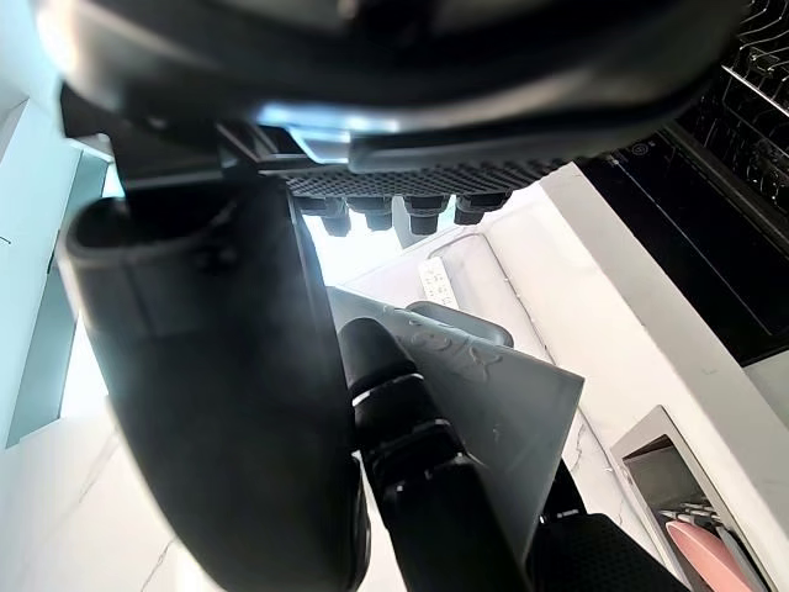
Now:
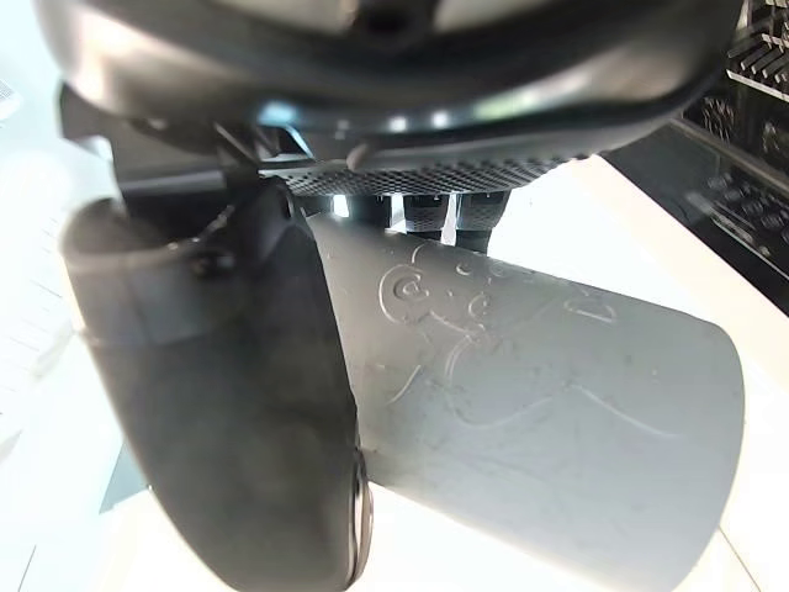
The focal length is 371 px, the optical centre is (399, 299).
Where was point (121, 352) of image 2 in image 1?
on the gripper
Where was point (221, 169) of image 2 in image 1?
on the gripper
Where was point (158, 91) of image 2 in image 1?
on the gripper
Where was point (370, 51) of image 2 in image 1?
on the gripper
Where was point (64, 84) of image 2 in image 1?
on the gripper
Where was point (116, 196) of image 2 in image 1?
on the gripper
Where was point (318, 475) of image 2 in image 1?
on the gripper
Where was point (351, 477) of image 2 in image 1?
on the gripper
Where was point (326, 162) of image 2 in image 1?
on the gripper
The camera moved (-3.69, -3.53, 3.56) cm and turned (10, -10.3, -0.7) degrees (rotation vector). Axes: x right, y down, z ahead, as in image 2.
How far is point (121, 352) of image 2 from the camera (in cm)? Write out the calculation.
Same point in image 1: it moves with the camera, so can't triangulate
Depth by eye ~ 4.5 cm
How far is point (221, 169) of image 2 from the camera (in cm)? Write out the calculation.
Same point in image 1: it moves with the camera, so can't triangulate
Depth by eye ~ 4.6 cm
